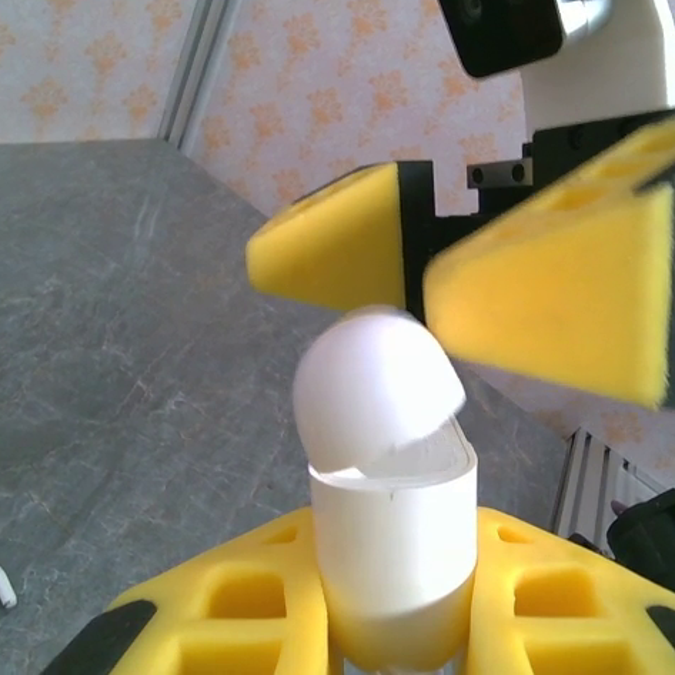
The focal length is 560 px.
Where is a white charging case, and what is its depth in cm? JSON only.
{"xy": [396, 525], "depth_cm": 6.1}
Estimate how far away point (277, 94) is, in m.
0.771
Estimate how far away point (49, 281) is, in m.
0.481
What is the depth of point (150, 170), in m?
0.717
